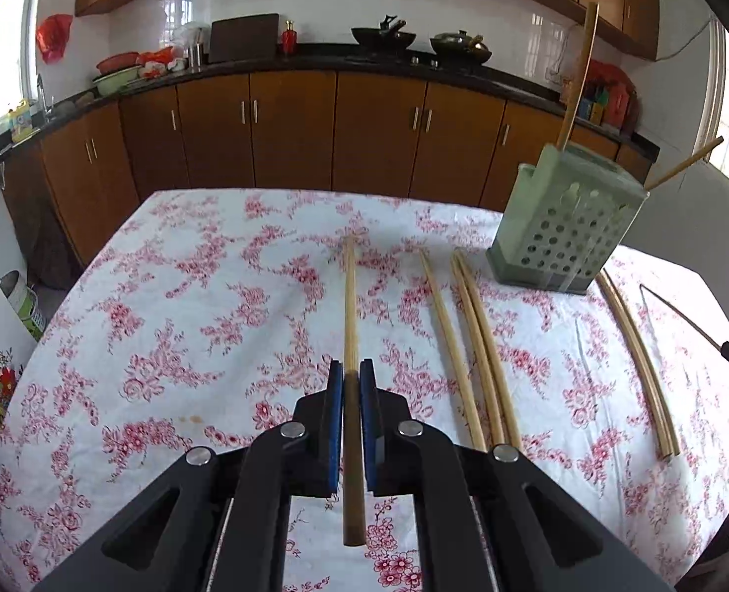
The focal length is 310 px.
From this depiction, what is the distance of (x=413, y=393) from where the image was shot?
0.193m

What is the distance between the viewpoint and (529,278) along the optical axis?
0.912 feet

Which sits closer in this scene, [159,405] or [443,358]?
[159,405]

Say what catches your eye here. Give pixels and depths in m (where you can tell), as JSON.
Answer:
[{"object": "floral tablecloth", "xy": [194, 318], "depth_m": 0.211}, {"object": "wooden chopstick", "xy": [349, 308]}, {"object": "pale green perforated utensil holder", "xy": [568, 229], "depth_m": 0.229}]

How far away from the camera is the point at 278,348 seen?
205 mm

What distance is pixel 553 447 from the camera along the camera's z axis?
166 mm

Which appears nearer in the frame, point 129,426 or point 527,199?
point 129,426

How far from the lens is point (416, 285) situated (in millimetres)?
266

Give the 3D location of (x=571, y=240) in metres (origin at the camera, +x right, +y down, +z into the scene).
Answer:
(0.197, -0.052, 0.238)

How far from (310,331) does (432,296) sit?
4.25 inches

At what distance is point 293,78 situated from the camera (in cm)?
102.3

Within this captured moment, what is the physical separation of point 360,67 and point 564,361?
4.204ft

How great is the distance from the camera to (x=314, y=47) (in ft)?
4.269

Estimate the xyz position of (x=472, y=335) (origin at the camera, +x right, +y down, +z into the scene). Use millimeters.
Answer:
(85, 31, 229)

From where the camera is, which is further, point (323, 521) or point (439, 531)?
point (323, 521)

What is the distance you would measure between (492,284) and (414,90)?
1.174 meters

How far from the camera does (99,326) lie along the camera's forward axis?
0.608 feet

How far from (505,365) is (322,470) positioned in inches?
7.60
